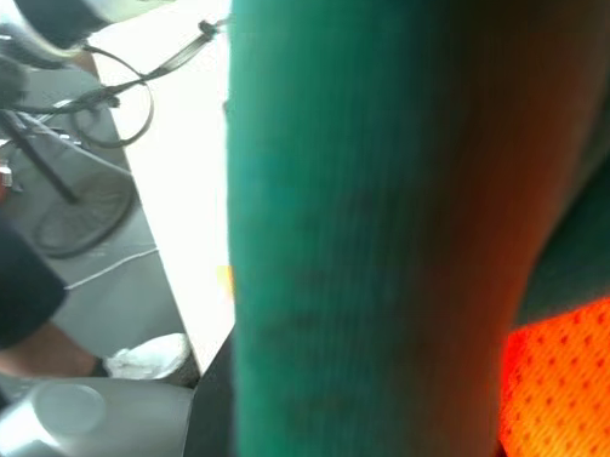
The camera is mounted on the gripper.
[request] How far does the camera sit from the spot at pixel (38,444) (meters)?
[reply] Approximately 0.346 meters
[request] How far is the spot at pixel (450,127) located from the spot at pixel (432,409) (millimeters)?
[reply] Approximately 39 millimeters
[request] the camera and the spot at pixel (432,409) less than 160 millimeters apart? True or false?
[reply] True
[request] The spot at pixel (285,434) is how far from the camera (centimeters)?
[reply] Approximately 6.7 centimeters
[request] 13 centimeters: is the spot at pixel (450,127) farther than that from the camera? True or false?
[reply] False
